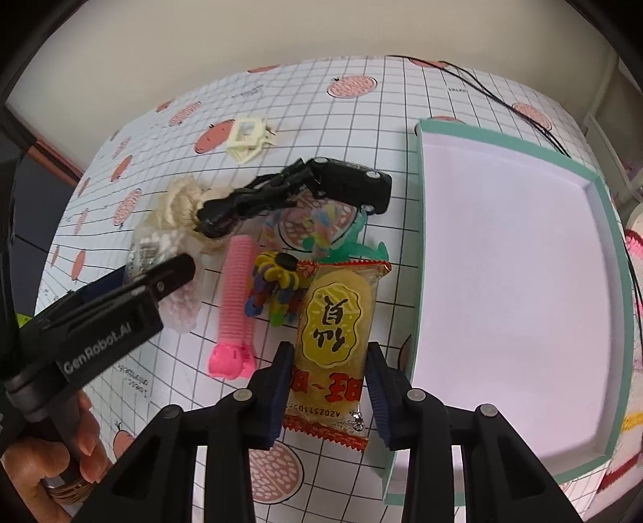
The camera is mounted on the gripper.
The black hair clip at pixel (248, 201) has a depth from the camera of 17 centimetres.
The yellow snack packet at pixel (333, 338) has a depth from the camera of 11 centimetres.
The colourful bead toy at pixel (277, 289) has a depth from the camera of 15 centimetres.
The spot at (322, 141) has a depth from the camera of 22 centimetres.
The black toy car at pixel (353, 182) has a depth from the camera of 16 centimetres.
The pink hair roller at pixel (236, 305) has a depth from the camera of 16 centimetres.
